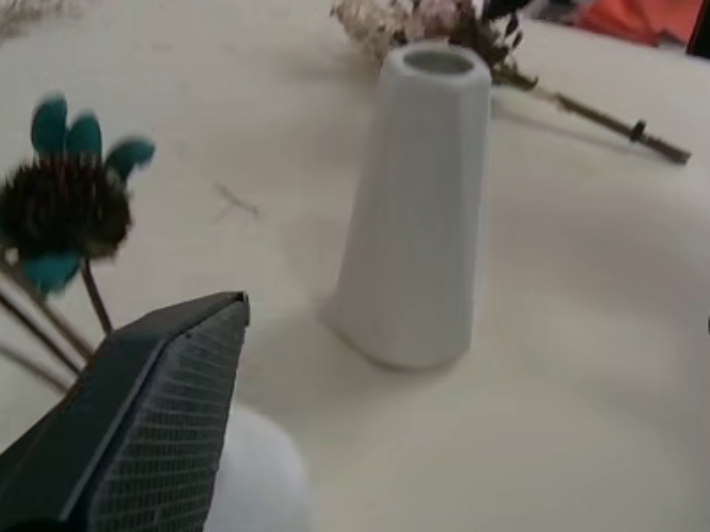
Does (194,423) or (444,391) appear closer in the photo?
(194,423)

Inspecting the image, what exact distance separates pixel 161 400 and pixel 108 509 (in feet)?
0.042

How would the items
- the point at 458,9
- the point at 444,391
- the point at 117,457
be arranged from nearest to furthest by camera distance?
1. the point at 117,457
2. the point at 444,391
3. the point at 458,9

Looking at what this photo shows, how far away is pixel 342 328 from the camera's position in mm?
342

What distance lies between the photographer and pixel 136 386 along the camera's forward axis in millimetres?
72

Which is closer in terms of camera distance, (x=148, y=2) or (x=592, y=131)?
(x=592, y=131)

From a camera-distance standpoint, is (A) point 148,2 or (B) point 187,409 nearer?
(B) point 187,409

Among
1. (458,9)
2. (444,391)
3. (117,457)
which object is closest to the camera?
(117,457)

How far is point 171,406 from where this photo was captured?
0.251 feet

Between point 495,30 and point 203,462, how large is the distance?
0.522m

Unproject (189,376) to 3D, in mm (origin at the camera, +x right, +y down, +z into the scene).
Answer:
(-19, 13, 82)

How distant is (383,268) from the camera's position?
30.6 cm

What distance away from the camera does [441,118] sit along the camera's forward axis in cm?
26.8

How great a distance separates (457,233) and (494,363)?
8.3 centimetres

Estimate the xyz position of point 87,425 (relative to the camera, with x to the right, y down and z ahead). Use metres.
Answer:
(-0.025, 0.015, 0.068)

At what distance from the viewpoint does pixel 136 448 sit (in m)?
0.068

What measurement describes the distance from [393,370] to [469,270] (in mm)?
64

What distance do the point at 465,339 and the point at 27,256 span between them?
0.701 ft

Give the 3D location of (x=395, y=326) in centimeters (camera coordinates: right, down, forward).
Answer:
(1.9, 2.8, 31.8)

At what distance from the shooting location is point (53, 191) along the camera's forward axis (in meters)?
0.155

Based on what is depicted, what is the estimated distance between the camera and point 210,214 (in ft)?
1.413

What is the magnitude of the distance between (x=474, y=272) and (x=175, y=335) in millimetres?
244

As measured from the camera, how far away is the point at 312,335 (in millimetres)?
350
